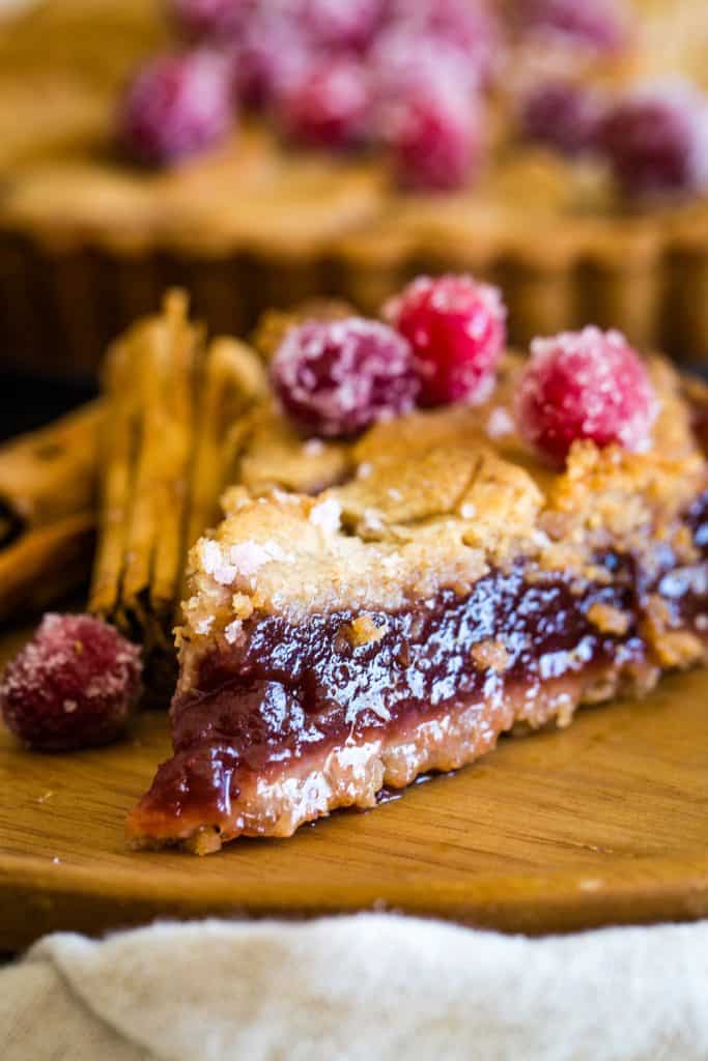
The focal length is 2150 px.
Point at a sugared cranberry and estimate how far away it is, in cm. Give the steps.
Location: (344, 374)
Edges: (272, 377), (415, 373)
Size in the image = √((415 − 272)² + (377 − 373)²) = 143 px
True size ≈ 1.7 cm
Distance = focal length × true size ÷ size in the image = 2150 × 1.7 ÷ 143 = 25.6 cm
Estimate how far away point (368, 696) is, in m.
0.239
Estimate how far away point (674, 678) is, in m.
0.259
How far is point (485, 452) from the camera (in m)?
0.259
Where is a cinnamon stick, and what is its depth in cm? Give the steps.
Location: (163, 469)
Edges: (152, 695), (185, 297)
Size in the image = √((185 − 152)² + (695 − 297)²) = 399 px
True size ≈ 5.2 cm
Distance = focal length × true size ÷ size in the image = 2150 × 5.2 ÷ 399 = 28.0 cm
